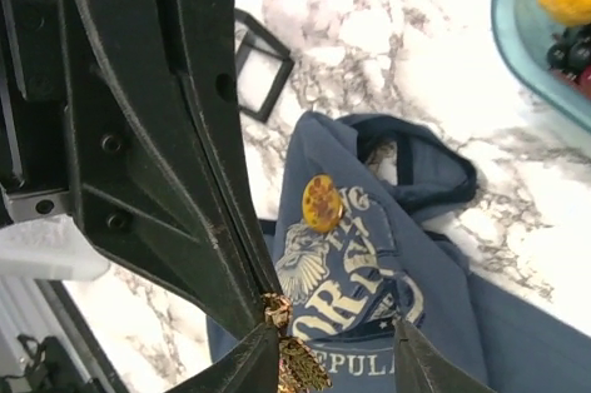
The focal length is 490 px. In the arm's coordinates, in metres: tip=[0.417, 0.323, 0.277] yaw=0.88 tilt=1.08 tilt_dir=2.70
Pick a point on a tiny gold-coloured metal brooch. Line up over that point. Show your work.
Tiny gold-coloured metal brooch: pixel (301, 374)
Spot straight below the gripper: (487, 339)
Offset right in the image: about -0.012 m
Offset up in the image: about -0.012 m
Image right, in the arm's axes = (cos(yaw), sin(yaw)) = (cos(0.88), sin(0.88)) = (0.637, 0.771)
Image up, in the arm's axes = (-sin(yaw), cos(yaw)) = (-0.771, 0.637)
Move = offset right * image right + offset up * image up = -0.012 * (0.637, 0.771) + (-0.012) * (-0.771, 0.637) = (0.002, -0.017) m
Target = tip + move = (0.417, 0.323) + (0.002, -0.017) = (0.419, 0.306) m
Distance to move = sqrt(0.002^2 + (-0.017)^2) = 0.017 m
Lined up to begin with (within 0.02 m)? 0.017 < 0.02, so yes
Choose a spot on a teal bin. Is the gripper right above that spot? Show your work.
Teal bin: pixel (524, 28)
Spot straight below the gripper: (487, 339)
Offset right in the image: about 0.048 m
Offset up in the image: about 0.201 m
Image right, in the arm's axes = (cos(yaw), sin(yaw)) = (cos(0.88), sin(0.88)) = (0.637, 0.771)
Image up, in the arm's axes = (-sin(yaw), cos(yaw)) = (-0.771, 0.637)
Move = offset right * image right + offset up * image up = 0.048 * (0.637, 0.771) + 0.201 * (-0.771, 0.637) = (-0.124, 0.165) m
Target = tip + move = (0.417, 0.323) + (-0.124, 0.165) = (0.293, 0.488) m
Distance to move = sqrt((-0.124)^2 + 0.165^2) = 0.206 m
Lined up (within 0.02 m)? 0.206 >= 0.02, so no
